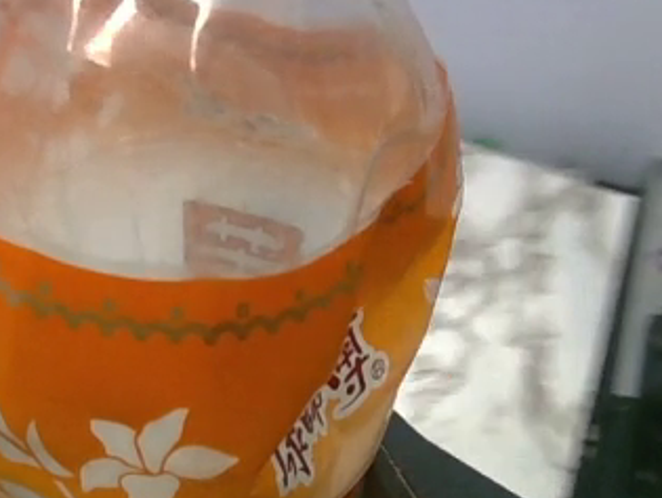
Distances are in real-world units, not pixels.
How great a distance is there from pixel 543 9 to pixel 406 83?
2.495 feet

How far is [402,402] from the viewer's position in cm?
63.1

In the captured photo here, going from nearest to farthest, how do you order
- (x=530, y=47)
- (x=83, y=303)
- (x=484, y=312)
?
(x=83, y=303) < (x=484, y=312) < (x=530, y=47)

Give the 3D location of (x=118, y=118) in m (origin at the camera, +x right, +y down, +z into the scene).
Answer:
(-0.018, -0.011, 0.067)

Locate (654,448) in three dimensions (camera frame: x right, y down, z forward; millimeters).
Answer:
(232, 145, 623)

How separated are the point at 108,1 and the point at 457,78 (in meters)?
0.824

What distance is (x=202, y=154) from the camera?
69 millimetres

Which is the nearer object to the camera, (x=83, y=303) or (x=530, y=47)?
(x=83, y=303)

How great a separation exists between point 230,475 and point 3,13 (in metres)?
0.047

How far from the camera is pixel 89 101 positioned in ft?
0.221

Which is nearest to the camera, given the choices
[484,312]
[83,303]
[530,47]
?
[83,303]

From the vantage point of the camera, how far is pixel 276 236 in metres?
0.071

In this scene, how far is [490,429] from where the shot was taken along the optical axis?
0.625 metres

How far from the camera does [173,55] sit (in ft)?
0.226

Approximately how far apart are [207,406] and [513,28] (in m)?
0.795

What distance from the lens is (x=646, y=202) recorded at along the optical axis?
0.822 meters

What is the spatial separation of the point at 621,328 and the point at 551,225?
0.123 m

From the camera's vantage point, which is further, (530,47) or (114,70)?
(530,47)

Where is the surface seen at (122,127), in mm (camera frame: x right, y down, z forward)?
(-17, -10, 67)

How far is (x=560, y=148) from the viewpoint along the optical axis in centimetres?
88.2

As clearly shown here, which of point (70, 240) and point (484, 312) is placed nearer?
point (70, 240)

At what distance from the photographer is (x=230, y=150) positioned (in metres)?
0.070
